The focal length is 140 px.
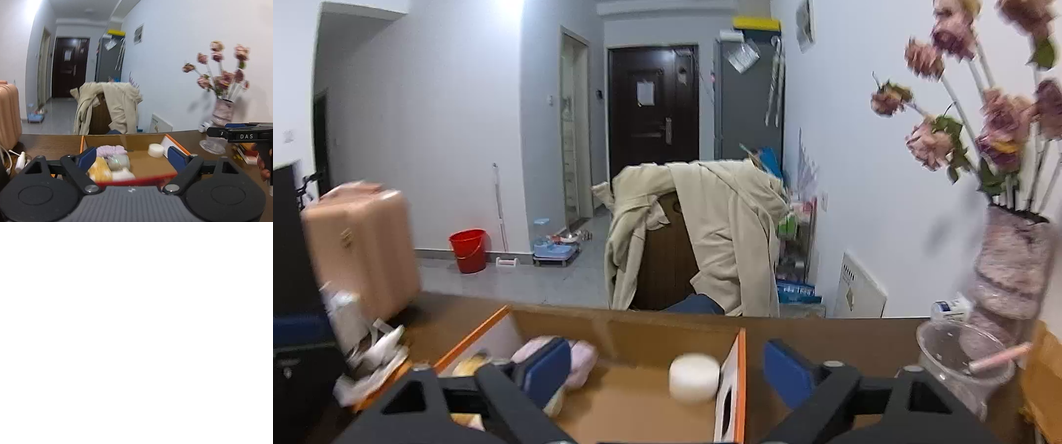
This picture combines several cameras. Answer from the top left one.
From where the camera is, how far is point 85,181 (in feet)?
0.208

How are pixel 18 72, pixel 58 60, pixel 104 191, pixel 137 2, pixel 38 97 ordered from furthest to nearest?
pixel 58 60
pixel 38 97
pixel 137 2
pixel 18 72
pixel 104 191

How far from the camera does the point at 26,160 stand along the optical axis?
1.068 ft

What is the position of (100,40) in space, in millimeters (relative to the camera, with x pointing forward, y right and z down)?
(2688, -775, -1561)

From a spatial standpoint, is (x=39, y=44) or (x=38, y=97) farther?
(x=38, y=97)

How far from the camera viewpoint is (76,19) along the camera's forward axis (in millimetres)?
3389

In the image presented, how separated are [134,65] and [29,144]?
7.110ft

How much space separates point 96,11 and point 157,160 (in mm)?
4071

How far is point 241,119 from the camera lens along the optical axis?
2.162 ft

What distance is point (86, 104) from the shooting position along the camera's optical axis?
1.030 metres

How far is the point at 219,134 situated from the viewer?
0.704 ft

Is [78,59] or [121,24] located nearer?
[121,24]

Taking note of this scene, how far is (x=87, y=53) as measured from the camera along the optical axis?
415.1 cm

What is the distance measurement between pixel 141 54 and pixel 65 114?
2184 mm

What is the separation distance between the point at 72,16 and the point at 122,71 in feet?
8.558

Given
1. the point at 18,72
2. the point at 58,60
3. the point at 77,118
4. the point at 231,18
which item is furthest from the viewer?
the point at 58,60

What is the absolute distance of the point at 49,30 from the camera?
279.9 centimetres

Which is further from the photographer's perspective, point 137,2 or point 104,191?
point 137,2

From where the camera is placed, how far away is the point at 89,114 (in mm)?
1045

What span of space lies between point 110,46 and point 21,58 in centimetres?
190.2

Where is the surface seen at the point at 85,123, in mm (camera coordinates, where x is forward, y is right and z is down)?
(1036, -406, 99)

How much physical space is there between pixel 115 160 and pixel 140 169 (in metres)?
0.105

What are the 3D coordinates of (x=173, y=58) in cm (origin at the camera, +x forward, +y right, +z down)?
(132.2, 38.4, -54.8)
